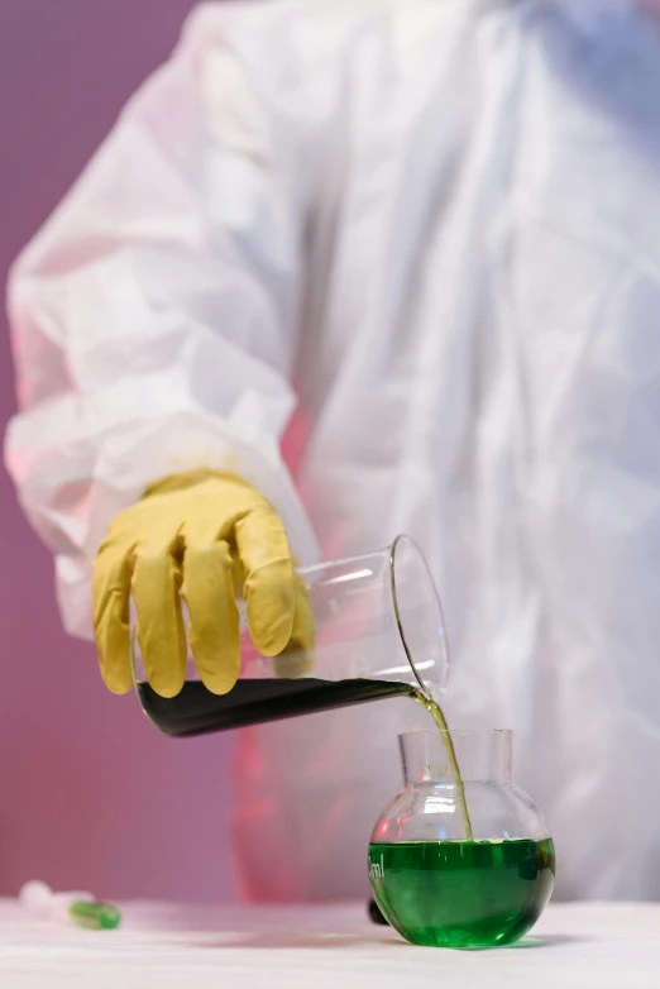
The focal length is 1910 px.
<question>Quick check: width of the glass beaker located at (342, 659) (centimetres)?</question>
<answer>6.8 centimeters.</answer>
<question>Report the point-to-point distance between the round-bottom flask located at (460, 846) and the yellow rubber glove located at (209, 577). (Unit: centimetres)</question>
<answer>21.0 centimeters.</answer>
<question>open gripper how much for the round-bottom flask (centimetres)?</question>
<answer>9.3 centimeters.</answer>
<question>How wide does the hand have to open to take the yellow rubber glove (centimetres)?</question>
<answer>10.2 centimeters.</answer>
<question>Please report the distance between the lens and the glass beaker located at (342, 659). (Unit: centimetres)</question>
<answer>89.2 centimeters.</answer>
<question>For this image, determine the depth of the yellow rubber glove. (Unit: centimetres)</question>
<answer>94.6 centimeters.</answer>
